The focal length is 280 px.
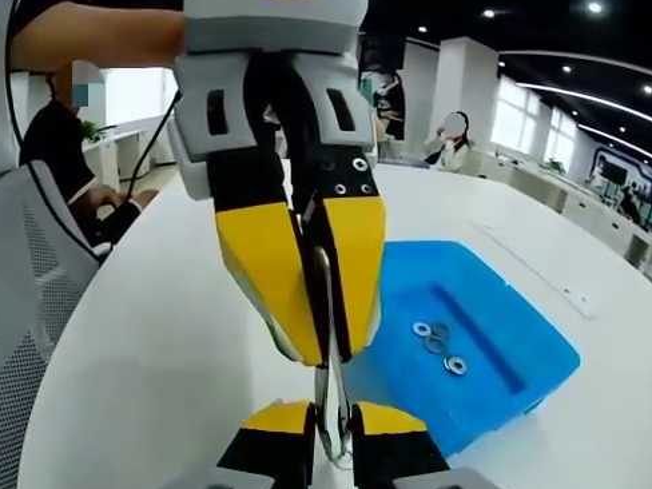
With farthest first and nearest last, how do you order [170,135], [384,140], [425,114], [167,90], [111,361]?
1. [425,114]
2. [167,90]
3. [384,140]
4. [111,361]
5. [170,135]

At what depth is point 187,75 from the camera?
90 millimetres

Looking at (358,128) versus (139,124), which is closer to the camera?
(358,128)

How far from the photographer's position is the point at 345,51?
11.3cm

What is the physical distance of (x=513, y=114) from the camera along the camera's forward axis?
4108 mm

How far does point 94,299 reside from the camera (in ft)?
0.69

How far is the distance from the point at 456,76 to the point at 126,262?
14.868 ft

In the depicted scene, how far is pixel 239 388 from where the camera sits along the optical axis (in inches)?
6.18

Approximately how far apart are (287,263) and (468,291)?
0.22 meters

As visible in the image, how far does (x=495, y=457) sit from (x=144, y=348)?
0.841 feet

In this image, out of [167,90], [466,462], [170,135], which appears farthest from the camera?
[167,90]

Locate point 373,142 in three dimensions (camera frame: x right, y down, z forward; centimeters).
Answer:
(1.7, -3.9, 10.0)

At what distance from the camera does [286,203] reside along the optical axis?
0.261ft

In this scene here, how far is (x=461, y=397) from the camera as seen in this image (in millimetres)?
155

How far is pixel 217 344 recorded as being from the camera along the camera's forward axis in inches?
7.43

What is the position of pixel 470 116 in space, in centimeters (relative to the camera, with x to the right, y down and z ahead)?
(213.7, -199.2, 357.2)

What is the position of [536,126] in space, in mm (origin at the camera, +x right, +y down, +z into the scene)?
(4244, -2603, 4277)

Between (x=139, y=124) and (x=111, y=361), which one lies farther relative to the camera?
(x=139, y=124)

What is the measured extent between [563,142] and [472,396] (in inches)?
263.16

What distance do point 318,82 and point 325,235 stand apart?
70 millimetres

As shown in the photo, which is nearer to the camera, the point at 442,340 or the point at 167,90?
the point at 442,340

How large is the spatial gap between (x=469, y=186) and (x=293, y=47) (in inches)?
32.06

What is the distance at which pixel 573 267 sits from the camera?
0.37 meters
